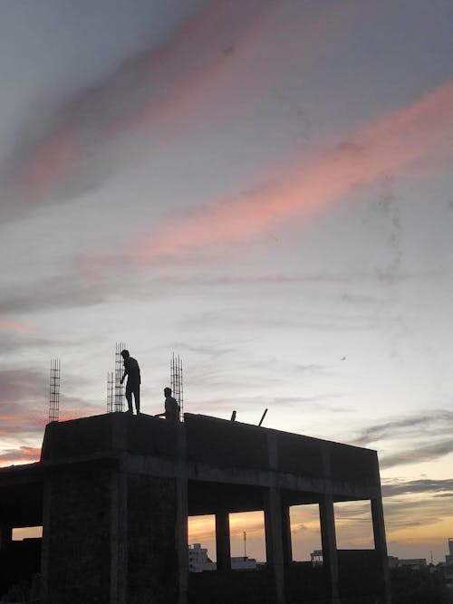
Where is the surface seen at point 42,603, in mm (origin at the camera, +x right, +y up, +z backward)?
(-5169, -8458, -19875)

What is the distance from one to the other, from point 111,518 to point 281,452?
8.94 meters

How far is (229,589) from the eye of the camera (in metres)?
23.0

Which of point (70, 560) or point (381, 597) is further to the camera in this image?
point (381, 597)

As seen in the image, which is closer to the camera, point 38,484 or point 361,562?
point 38,484

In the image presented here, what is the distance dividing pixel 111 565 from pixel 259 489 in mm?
9147

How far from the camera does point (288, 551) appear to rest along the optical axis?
31875 mm

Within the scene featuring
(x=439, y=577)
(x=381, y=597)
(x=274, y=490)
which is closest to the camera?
(x=274, y=490)

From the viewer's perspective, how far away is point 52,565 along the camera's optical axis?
20.0m

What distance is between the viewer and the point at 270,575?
24.7 metres

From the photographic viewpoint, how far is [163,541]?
20500 millimetres

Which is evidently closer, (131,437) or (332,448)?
(131,437)

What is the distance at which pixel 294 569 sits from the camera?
25.9 meters

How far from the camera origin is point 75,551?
19.7 meters

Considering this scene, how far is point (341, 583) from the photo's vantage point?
92.6 ft

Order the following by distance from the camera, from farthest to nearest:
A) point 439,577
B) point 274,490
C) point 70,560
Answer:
point 439,577 → point 274,490 → point 70,560

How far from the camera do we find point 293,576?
1011 inches

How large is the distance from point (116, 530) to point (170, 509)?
7.60 feet

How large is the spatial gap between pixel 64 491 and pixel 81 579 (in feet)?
8.32

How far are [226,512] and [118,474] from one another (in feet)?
49.4

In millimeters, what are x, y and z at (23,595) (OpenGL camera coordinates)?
(-6657, -9607, -23203)

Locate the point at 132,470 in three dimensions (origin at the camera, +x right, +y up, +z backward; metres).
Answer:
(-2.64, -4.74, -19.95)

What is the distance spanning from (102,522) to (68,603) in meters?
2.40
